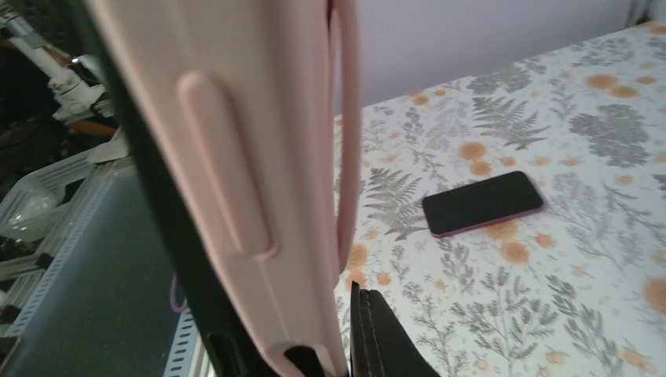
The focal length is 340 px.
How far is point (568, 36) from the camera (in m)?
0.660
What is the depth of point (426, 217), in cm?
47.3
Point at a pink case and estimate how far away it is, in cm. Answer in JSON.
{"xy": [225, 62], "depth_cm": 4.0}
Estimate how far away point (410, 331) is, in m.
0.388
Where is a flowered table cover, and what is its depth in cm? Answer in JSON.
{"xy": [528, 296], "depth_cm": 37.1}
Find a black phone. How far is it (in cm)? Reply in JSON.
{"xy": [498, 199], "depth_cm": 45.3}
